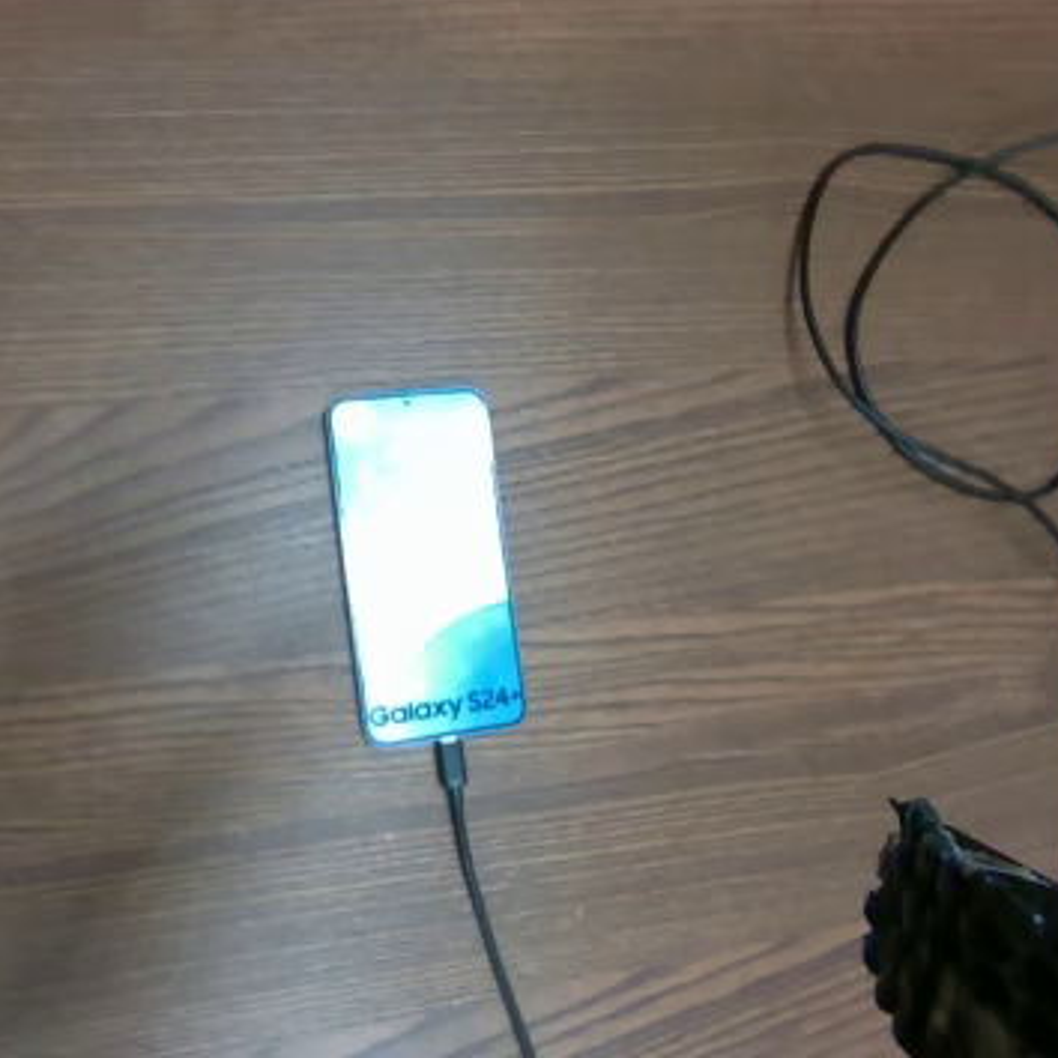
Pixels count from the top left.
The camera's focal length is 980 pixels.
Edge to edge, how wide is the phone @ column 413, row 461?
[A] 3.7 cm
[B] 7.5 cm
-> B
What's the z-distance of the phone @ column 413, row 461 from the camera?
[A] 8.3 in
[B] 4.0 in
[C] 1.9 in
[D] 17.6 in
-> D
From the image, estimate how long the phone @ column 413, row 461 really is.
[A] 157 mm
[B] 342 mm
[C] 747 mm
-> A
